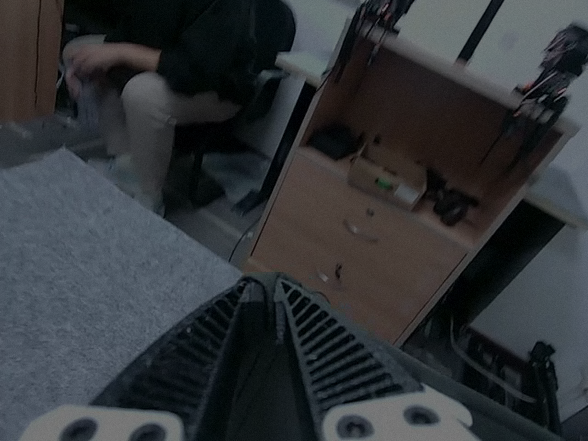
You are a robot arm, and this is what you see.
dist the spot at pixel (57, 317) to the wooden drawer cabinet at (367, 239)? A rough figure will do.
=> 837 mm
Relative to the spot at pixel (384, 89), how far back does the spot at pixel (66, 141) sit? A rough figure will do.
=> 545 mm
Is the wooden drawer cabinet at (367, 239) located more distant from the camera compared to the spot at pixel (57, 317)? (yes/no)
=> yes
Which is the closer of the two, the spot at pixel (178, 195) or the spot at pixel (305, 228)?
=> the spot at pixel (305, 228)
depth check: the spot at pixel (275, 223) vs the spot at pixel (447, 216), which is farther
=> the spot at pixel (275, 223)
